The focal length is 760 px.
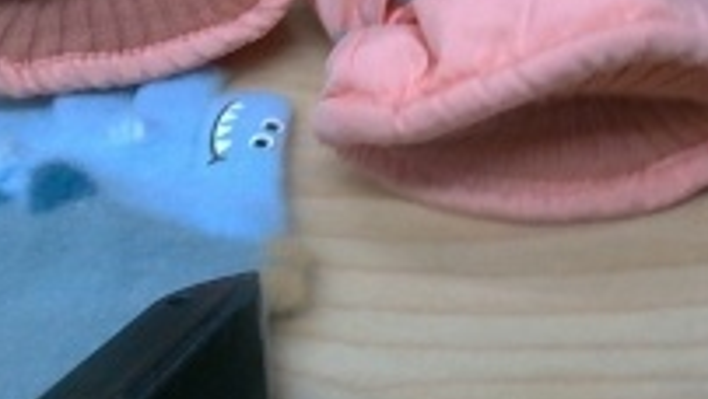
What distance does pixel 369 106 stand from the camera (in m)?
0.155

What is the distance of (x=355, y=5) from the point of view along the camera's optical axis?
19.2 centimetres

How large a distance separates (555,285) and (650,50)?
0.160ft

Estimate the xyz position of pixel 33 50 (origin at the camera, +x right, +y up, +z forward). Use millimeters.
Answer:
(-76, 35, 207)

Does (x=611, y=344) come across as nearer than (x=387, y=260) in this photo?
Yes

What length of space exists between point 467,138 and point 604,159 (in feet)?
0.100

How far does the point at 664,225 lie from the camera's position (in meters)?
0.158

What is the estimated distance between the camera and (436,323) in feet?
0.482

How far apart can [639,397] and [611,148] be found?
0.196ft

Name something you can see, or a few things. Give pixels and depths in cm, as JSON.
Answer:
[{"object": "grey palm", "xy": [68, 316], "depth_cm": 14.7}]

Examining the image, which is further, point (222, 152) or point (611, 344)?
point (222, 152)

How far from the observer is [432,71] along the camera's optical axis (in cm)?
15.2

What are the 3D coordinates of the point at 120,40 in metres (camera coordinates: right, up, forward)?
(-0.057, 0.039, 0.210)

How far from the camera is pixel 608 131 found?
165 millimetres

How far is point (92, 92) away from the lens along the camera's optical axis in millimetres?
210

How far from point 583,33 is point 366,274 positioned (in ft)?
0.211

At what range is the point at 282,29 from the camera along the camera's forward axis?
23.6 cm

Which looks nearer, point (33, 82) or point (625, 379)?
point (625, 379)
